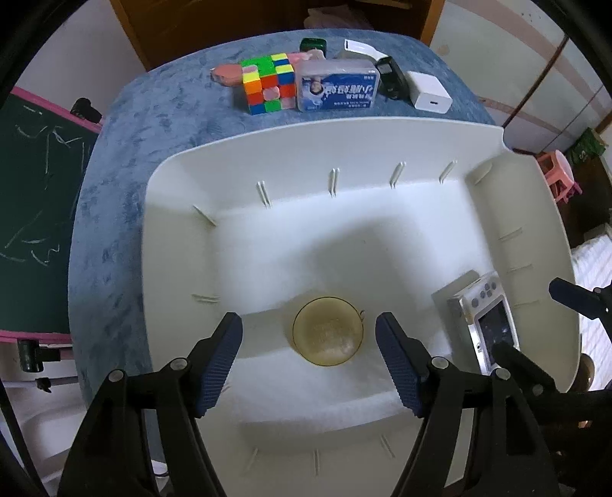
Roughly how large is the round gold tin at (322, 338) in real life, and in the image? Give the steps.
Real size ≈ 5.2 cm
Opposite edges: (308, 361), (347, 301)
Apparent size = √((347 − 308)² + (361 − 301)²) = 72 px
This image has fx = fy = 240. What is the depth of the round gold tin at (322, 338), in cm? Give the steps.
Distance = focal length × real size ÷ apparent size = 240 × 5.2 ÷ 72 = 17.3 cm
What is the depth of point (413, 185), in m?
0.20
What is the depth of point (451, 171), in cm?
19.3
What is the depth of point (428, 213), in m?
0.20
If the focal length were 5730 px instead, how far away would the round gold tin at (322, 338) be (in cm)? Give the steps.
Distance = focal length × real size ÷ apparent size = 5730 × 5.2 ÷ 72 = 413.8 cm
